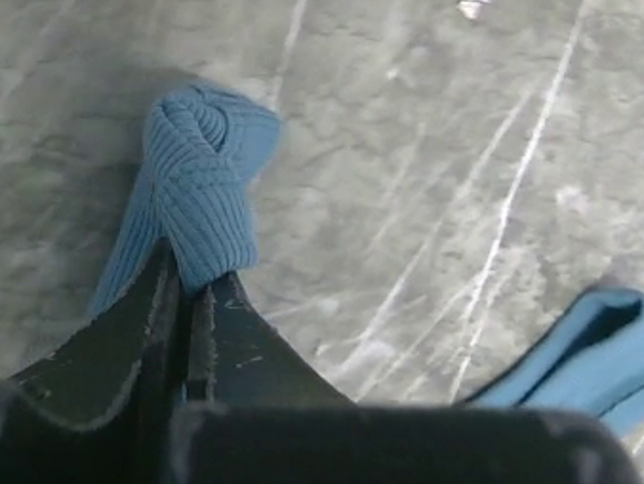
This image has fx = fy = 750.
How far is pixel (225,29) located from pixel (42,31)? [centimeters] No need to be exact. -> approximately 4 centimetres
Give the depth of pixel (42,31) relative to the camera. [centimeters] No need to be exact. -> approximately 14 centimetres
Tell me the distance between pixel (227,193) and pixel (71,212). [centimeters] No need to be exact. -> approximately 4 centimetres
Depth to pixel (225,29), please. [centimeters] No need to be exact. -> approximately 17 centimetres
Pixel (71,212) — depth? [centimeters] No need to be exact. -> approximately 16 centimetres
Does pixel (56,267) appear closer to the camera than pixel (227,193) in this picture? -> no
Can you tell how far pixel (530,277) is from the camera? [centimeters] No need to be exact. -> approximately 27 centimetres
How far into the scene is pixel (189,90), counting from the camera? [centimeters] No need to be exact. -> approximately 16 centimetres
